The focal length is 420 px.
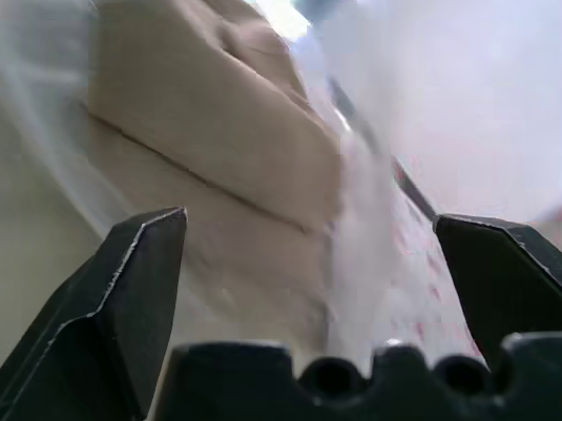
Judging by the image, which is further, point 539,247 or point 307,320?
point 307,320

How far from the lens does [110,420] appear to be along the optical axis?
65 millimetres

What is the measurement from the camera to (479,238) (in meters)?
0.083

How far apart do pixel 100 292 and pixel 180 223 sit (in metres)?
0.038

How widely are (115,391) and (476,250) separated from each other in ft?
0.236

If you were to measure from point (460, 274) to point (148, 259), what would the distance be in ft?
0.220

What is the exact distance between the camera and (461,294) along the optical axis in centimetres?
9.3

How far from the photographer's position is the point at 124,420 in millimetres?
68

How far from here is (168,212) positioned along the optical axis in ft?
0.308

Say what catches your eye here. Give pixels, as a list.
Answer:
- cap (217, 120)

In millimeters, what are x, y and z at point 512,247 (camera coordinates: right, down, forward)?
(41, 6, 72)

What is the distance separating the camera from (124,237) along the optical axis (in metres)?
0.075

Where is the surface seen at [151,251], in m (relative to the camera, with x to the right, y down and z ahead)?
(-0.024, 0.008, 0.076)

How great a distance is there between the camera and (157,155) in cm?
15.7

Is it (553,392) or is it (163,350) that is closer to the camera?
(553,392)

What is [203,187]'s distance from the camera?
0.552 ft

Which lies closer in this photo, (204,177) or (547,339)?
(547,339)

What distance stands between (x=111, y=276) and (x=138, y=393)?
0.019 m
